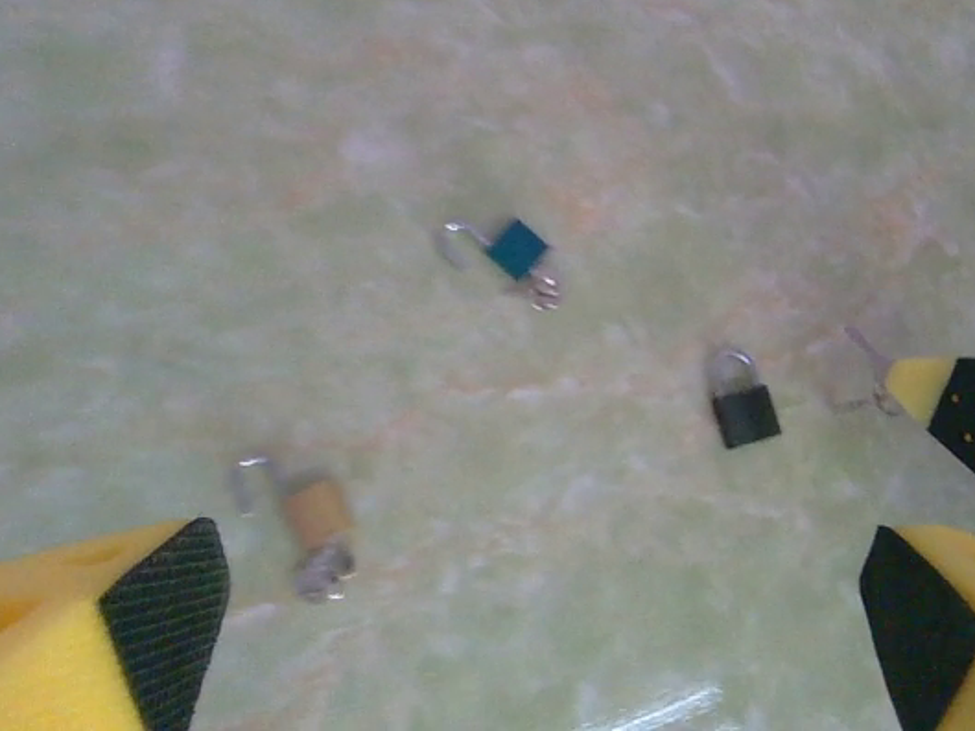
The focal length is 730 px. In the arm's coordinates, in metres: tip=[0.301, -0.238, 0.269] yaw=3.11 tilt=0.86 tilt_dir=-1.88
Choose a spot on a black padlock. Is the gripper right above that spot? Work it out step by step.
Black padlock: pixel (741, 400)
Spot straight below the gripper: (377, 514)
Error right in the image ≈ 0.184 m
Error up in the image ≈ 0.061 m
Image right, in the arm's axes = (cos(yaw), sin(yaw)) = (cos(3.11), sin(3.11)) = (-1.000, 0.032)
Image up, in the arm's axes = (-sin(yaw), cos(yaw)) = (-0.032, -1.000)
Move = error right · image right + error up · image up = 0.184 · (-1.000, 0.032) + 0.061 · (-0.032, -1.000) = (-0.186, -0.055) m
New position = tip + move = (0.301, -0.238) + (-0.186, -0.055) = (0.115, -0.293) m
Distance to move = √((-0.186)² + (-0.055)²) = 0.194 m
Lined up (within 0.02 m)? 0.194 ≥ 0.02, so no
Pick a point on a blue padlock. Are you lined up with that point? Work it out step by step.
Blue padlock: pixel (515, 247)
Spot straight below the gripper: (377, 514)
Error right in the image ≈ 0.058 m
Error up in the image ≈ 0.132 m
Image right, in the arm's axes = (cos(yaw), sin(yaw)) = (cos(3.11), sin(3.11)) = (-1.000, 0.032)
Image up, in the arm's axes = (-sin(yaw), cos(yaw)) = (-0.032, -1.000)
Move = error right · image right + error up · image up = 0.058 · (-1.000, 0.032) + 0.132 · (-0.032, -1.000) = (-0.062, -0.130) m
New position = tip + move = (0.301, -0.238) + (-0.062, -0.130) = (0.239, -0.368) m
Distance to move = √((-0.062)² + (-0.130)²) = 0.144 m
Lined up (within 0.02 m)? 0.144 ≥ 0.02, so no
